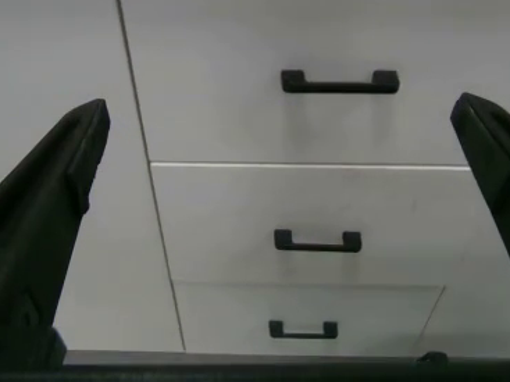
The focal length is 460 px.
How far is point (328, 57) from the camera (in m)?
0.371
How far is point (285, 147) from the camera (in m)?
0.434
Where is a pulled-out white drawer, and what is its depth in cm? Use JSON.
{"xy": [412, 209], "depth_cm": 49.2}
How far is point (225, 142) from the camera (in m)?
0.428
